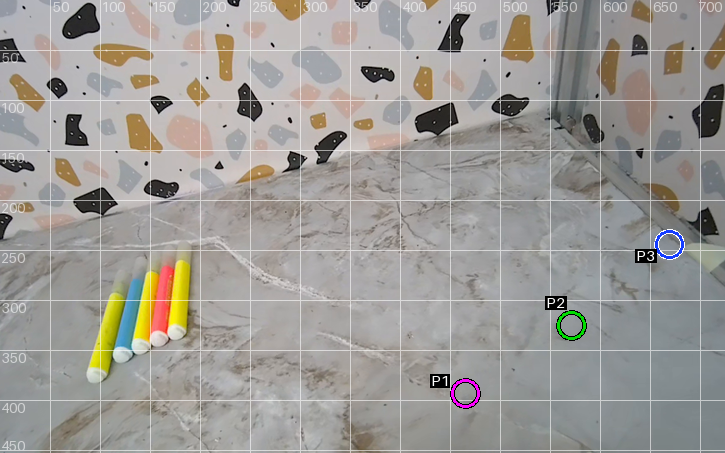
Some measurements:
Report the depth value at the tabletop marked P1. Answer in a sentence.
The tabletop marked P1 sits about 0.278 meters away.
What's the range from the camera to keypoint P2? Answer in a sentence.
Keypoint P2 sits about 0.307 meters away.
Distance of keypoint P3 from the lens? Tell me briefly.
Maybe 0.354 meters.
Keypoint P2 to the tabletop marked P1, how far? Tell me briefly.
roughly 0.094 meters
